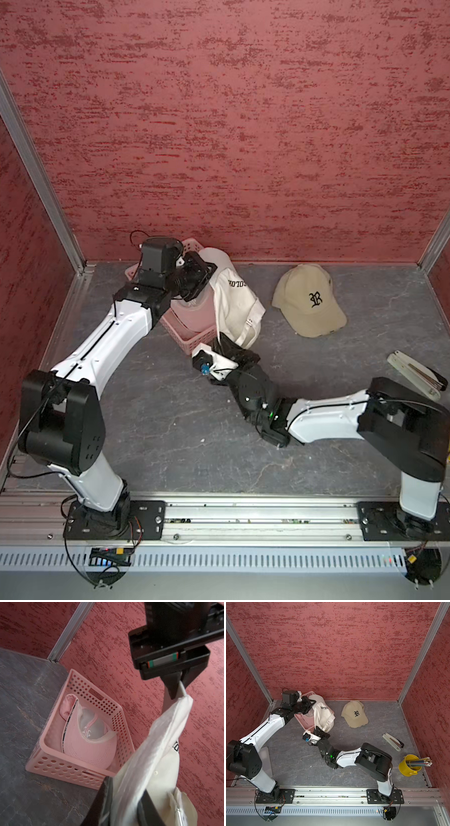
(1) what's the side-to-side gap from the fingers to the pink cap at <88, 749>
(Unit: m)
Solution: 0.087 left
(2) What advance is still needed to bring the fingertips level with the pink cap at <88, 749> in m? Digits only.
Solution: 0.195
